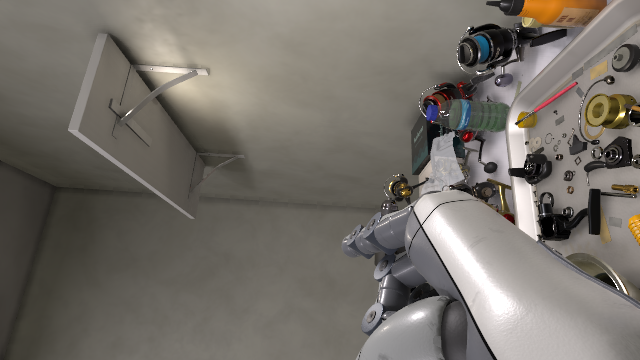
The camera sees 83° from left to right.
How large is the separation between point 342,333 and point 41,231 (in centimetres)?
170.7

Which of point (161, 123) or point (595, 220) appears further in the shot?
point (161, 123)

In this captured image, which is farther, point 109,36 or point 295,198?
point 295,198

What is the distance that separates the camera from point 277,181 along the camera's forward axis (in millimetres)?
1736

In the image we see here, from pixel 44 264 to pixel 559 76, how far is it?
237.0 cm

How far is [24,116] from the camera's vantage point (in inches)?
48.79

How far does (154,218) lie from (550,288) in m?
2.19

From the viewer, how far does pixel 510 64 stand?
2.440 feet

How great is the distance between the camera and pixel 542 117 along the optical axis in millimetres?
619

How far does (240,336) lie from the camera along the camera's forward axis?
1857 millimetres

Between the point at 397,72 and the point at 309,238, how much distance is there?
1.31 m

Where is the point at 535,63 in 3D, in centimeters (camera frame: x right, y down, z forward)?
(38.6, -20.9, 65.6)

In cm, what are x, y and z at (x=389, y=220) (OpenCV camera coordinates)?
(3.1, 1.8, 16.2)

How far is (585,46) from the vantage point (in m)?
0.51

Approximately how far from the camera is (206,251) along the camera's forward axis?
1.99 m

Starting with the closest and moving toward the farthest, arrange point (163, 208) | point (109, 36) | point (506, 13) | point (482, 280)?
point (482, 280), point (506, 13), point (109, 36), point (163, 208)

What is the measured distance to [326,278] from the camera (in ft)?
6.43

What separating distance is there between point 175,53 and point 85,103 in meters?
0.23

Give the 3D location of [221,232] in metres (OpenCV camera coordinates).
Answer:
(-0.544, 0.290, 2.023)

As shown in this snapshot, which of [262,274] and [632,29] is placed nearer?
[632,29]

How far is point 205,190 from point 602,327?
2.01 meters

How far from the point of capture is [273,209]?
2073 mm

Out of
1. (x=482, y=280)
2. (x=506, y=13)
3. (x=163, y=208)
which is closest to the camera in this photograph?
(x=482, y=280)
